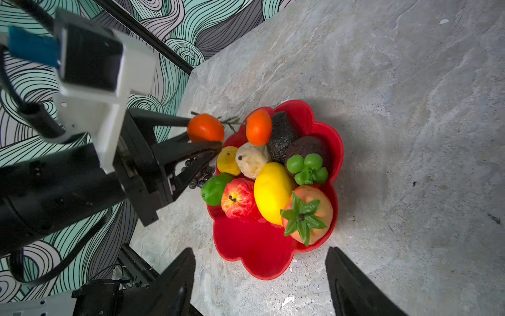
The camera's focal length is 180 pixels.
Compared with the jaws, the apple located at (239, 206) is off to the left.
From the fingertips, the nearer of the red fruit bowl located at (255, 242) and the large lemon located at (274, 184) is the large lemon.
Ignoring sideways offset, the apple located at (239, 206) is ahead of the fingertips along the tool axis by 0.150 m.
In the left-right direction, the small lemon located at (227, 166) is displaced from the claw by 0.059 m to the left.
Ignoring sideways offset, the small lemon located at (227, 166) is ahead of the fingertips along the tool axis by 0.227 m.
